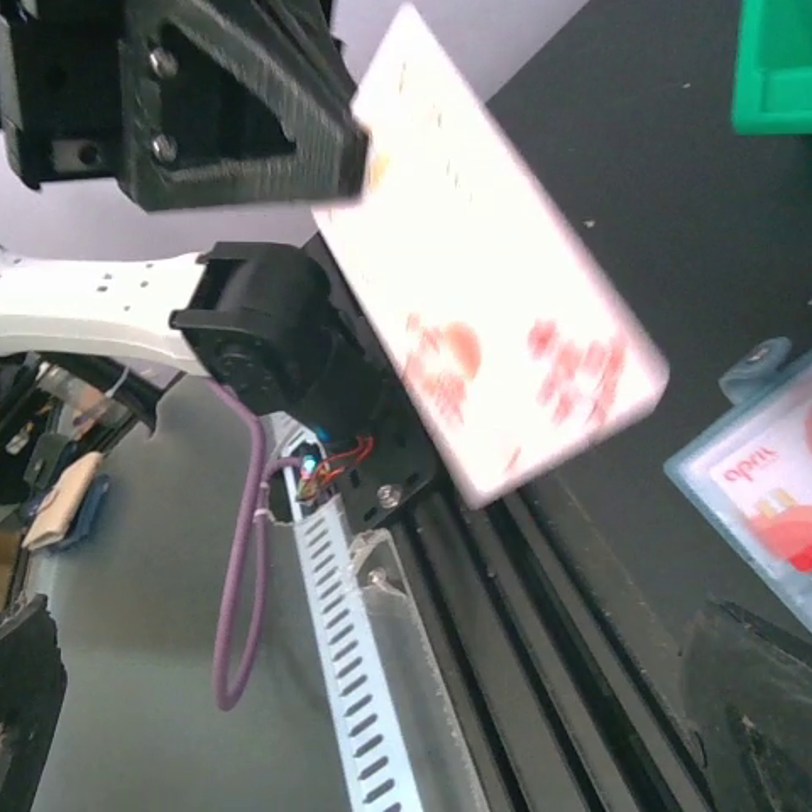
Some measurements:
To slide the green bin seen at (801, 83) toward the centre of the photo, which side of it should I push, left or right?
Right
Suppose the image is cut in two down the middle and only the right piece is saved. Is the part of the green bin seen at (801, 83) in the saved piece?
Yes
